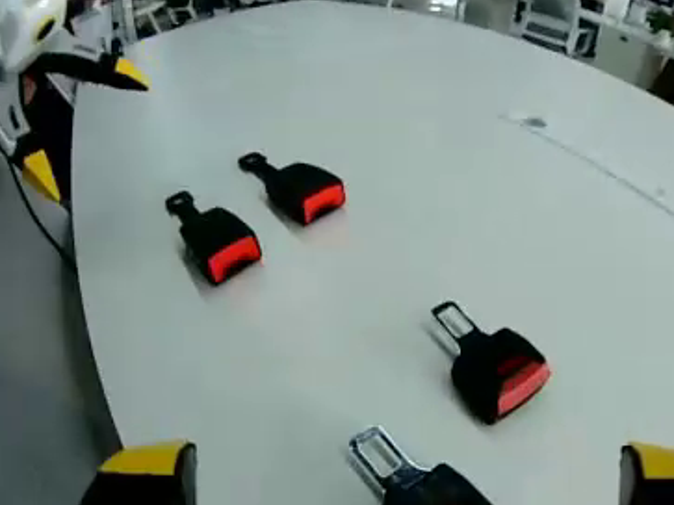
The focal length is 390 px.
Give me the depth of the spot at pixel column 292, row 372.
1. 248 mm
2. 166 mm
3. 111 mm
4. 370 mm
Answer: 1
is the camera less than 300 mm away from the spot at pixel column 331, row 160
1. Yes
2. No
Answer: 2
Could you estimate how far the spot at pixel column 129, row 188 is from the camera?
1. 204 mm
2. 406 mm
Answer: 2
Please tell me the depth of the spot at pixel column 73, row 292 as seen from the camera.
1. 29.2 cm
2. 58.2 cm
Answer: 1
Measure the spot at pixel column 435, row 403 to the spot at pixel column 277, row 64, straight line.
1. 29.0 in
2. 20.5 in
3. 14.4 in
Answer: 1
